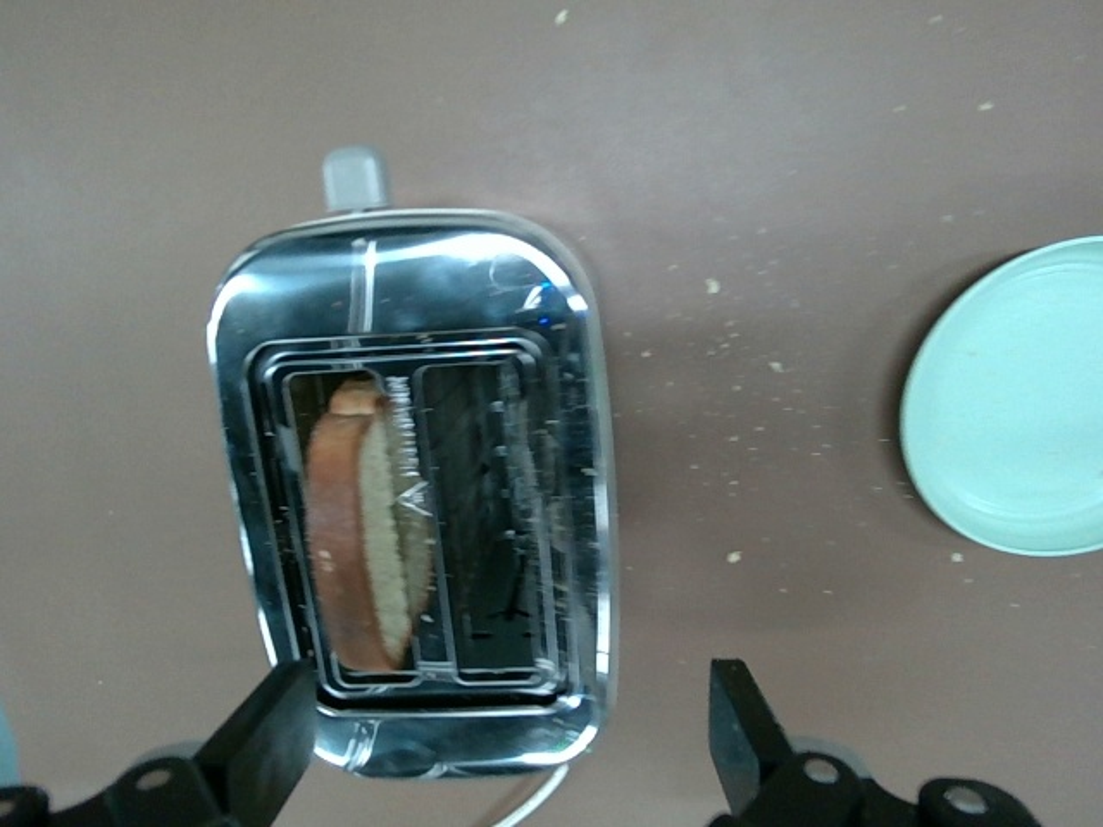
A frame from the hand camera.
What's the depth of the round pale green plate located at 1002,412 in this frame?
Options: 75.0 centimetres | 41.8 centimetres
41.8 centimetres

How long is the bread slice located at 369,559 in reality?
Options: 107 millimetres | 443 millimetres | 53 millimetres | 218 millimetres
107 millimetres

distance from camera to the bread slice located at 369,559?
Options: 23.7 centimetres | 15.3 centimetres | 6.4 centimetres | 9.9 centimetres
23.7 centimetres

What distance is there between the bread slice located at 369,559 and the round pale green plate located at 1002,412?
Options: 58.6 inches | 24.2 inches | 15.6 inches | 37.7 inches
15.6 inches

